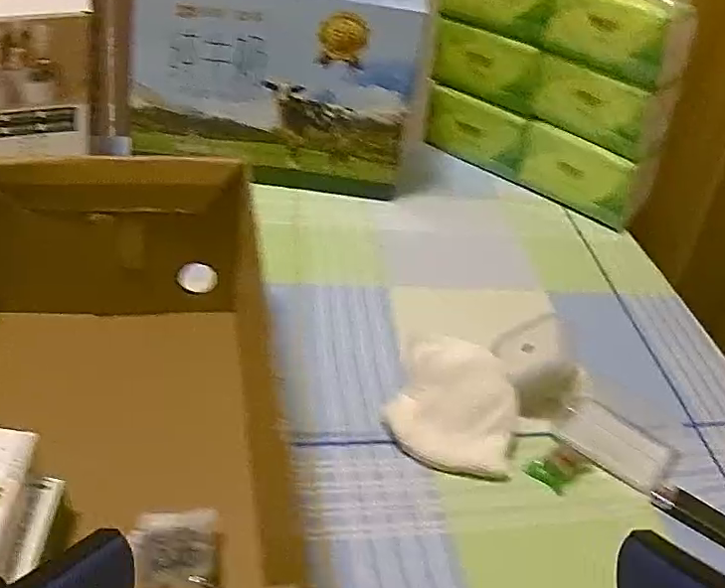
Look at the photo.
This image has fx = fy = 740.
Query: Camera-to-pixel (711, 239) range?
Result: 104.2 cm
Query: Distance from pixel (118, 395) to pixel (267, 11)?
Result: 37.4 cm
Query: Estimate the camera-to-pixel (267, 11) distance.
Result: 64.1 cm
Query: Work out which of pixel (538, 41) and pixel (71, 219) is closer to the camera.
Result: Pixel (71, 219)
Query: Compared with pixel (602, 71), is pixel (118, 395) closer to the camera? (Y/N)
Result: Y
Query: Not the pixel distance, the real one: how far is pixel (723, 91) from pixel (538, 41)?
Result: 34.0 cm
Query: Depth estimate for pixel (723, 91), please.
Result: 89.0 cm
